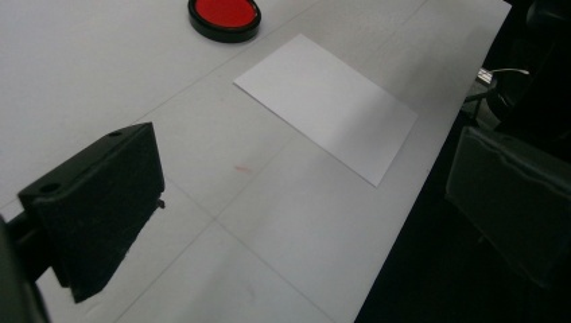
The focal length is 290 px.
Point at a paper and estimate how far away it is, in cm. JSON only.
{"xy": [306, 85], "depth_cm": 26.7}
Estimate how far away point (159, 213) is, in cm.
18.1
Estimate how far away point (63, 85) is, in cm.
21.0
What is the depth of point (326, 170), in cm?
22.7
